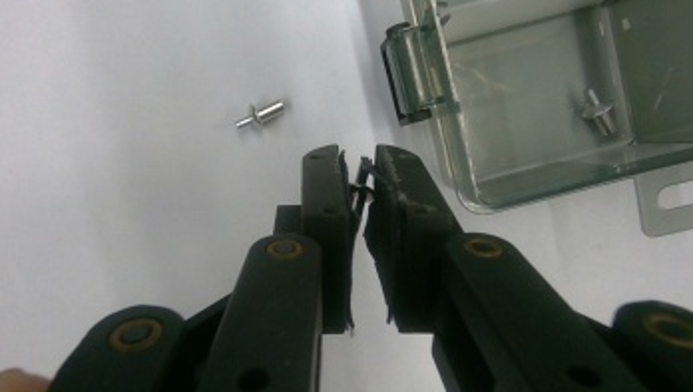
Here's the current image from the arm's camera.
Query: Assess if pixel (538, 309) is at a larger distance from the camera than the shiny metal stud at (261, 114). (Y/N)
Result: N.
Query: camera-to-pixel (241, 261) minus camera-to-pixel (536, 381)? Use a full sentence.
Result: Measured from the camera, pixel (241, 261) sits behind pixel (536, 381) by 104 mm.
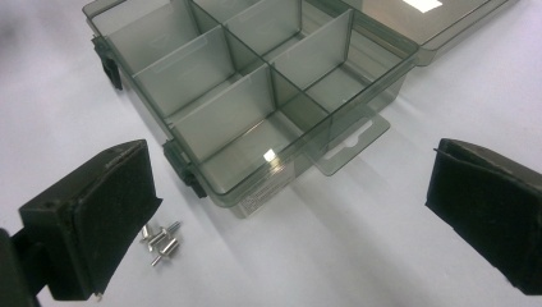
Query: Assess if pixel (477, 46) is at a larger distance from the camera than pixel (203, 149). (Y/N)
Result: Y.
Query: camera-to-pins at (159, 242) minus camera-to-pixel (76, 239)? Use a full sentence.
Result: Measured from the camera, the pins at (159, 242) sit behind pixel (76, 239) by 97 mm.
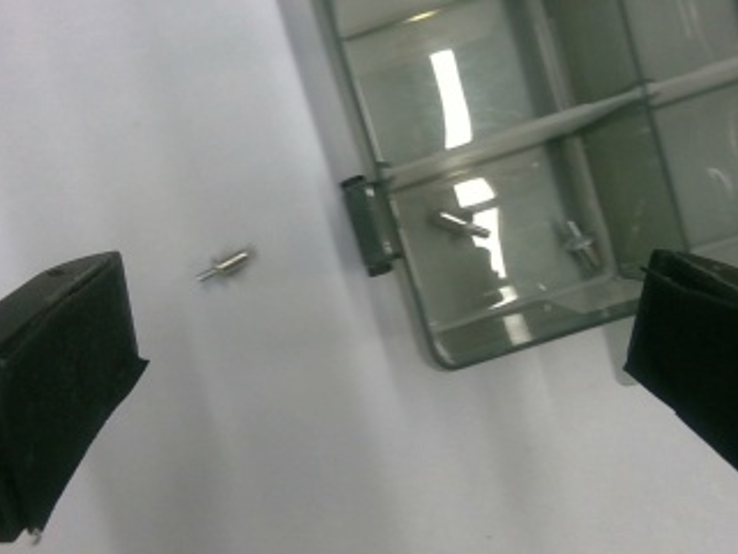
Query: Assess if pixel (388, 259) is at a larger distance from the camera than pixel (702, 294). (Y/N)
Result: Y.
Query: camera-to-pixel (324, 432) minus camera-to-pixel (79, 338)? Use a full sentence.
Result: Measured from the camera, pixel (324, 432) sits behind pixel (79, 338) by 93 mm.
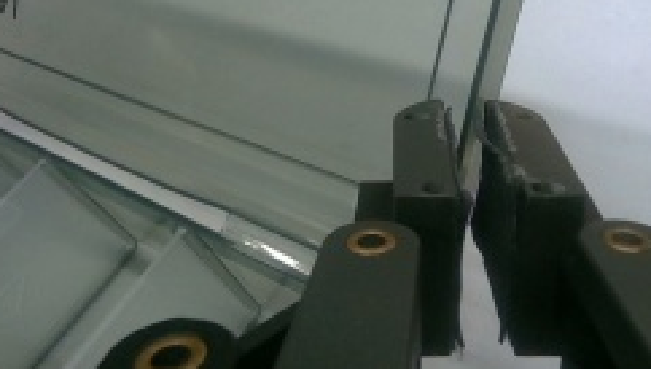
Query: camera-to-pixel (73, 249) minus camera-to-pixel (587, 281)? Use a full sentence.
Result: Measured from the camera, pixel (73, 249) sits behind pixel (587, 281) by 97 mm.
